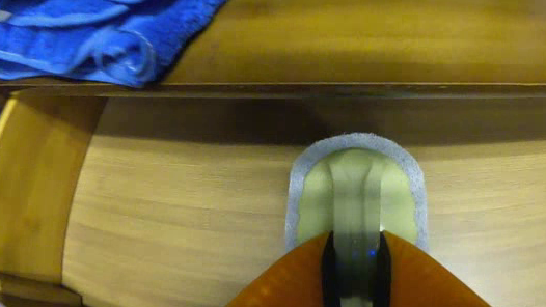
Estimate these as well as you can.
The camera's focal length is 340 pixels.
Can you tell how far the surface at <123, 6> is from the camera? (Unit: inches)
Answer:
5.6 in
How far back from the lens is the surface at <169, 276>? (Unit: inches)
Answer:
8.9 in
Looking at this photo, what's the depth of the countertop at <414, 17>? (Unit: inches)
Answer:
6.3 in
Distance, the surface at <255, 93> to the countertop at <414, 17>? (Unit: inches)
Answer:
3.9 in
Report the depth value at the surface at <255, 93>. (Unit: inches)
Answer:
6.3 in
